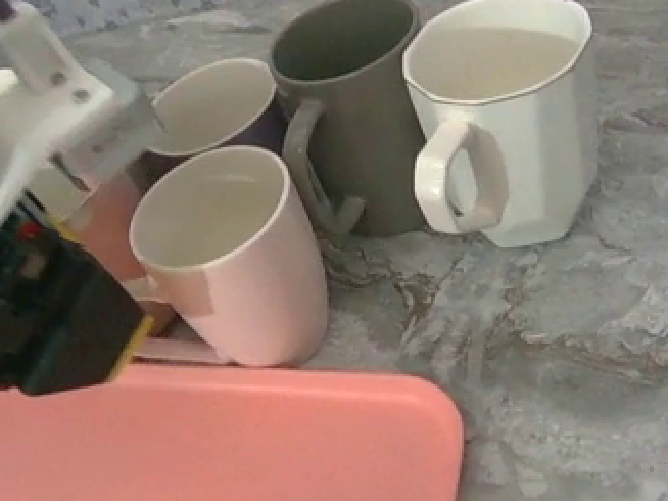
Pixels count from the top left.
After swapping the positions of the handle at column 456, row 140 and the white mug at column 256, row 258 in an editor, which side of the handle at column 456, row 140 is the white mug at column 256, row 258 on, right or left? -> right
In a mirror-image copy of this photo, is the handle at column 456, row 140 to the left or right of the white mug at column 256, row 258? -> left
